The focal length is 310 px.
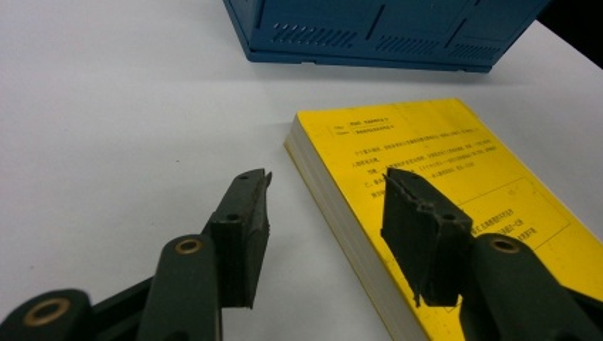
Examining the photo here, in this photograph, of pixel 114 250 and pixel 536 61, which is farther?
pixel 536 61

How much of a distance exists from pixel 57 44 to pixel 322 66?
0.157 metres

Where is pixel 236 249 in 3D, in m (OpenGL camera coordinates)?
(-0.014, -0.018, -0.069)

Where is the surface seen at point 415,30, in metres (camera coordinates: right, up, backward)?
(0.087, 0.105, -0.230)

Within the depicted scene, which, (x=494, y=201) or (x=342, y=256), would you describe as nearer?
(x=342, y=256)

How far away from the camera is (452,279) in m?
0.069

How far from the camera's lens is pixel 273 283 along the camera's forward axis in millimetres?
119

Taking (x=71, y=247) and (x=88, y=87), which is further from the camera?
(x=88, y=87)

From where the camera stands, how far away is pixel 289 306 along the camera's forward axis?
4.57 inches

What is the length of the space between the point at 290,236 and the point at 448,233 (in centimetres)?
7.8

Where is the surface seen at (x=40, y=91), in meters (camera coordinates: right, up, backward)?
(-0.118, 0.036, -0.139)

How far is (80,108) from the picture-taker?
5.54 inches

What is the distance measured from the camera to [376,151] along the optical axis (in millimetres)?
151

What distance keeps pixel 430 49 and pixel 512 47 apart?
0.208m

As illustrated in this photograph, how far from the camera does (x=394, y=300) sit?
0.115 metres

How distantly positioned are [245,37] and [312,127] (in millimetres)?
95

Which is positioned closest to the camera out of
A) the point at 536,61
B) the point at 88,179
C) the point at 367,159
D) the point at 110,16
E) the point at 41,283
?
the point at 41,283

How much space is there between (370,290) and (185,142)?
0.106m

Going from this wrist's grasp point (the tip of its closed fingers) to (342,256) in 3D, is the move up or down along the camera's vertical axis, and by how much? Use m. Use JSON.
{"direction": "down", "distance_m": 0.031}

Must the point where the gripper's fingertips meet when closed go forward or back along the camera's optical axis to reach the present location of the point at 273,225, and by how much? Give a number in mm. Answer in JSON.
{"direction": "forward", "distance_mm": 22}

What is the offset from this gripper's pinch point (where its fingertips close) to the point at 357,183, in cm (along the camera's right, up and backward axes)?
(1.5, 0.1, -2.2)

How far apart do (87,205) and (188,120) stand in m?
0.061

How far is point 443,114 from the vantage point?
19.5cm

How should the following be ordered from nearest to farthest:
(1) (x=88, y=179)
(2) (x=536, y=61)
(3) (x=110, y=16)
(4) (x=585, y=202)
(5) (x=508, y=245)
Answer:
1. (5) (x=508, y=245)
2. (1) (x=88, y=179)
3. (3) (x=110, y=16)
4. (4) (x=585, y=202)
5. (2) (x=536, y=61)

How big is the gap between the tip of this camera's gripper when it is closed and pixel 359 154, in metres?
0.040

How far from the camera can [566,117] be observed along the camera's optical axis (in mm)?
301

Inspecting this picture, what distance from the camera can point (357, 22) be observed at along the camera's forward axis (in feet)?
0.675
